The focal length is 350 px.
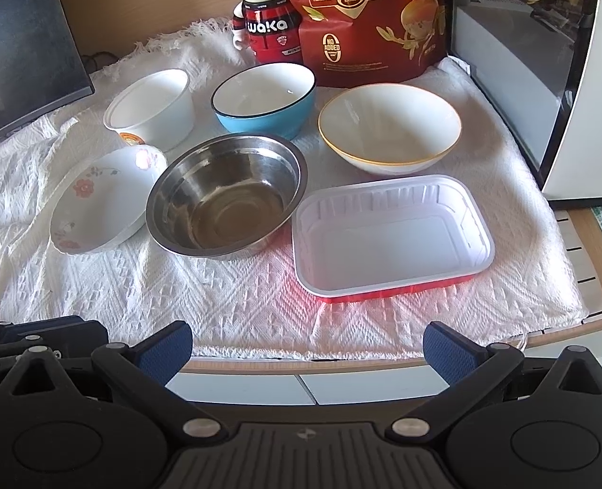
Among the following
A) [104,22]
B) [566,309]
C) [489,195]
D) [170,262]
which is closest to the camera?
[566,309]

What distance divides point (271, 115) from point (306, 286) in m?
0.204

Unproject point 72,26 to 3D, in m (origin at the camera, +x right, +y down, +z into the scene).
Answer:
(-0.489, -0.460, 0.528)

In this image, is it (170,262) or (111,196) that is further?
(111,196)

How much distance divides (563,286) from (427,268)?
0.158 meters

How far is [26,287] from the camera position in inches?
16.67

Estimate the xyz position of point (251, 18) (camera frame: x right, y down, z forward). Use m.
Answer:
(-0.076, -0.337, 0.448)

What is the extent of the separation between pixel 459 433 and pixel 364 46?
518 millimetres

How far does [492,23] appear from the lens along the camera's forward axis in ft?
1.204

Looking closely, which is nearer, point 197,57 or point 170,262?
point 170,262

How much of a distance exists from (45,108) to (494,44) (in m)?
0.798

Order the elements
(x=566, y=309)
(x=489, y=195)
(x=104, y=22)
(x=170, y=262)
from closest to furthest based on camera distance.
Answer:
1. (x=566, y=309)
2. (x=489, y=195)
3. (x=170, y=262)
4. (x=104, y=22)

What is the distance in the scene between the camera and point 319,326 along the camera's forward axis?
34.0 centimetres

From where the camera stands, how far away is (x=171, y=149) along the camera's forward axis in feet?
1.696

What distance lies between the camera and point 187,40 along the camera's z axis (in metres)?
0.552

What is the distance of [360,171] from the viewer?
0.427m

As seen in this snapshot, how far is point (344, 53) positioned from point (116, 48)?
1.616ft

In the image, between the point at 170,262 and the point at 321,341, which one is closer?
the point at 321,341

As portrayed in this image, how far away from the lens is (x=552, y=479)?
1.41 inches

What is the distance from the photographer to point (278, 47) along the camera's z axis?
47.9cm

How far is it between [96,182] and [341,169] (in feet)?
1.186

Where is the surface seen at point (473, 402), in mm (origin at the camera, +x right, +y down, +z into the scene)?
(35, 32, 61)

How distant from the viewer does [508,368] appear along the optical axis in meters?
0.070
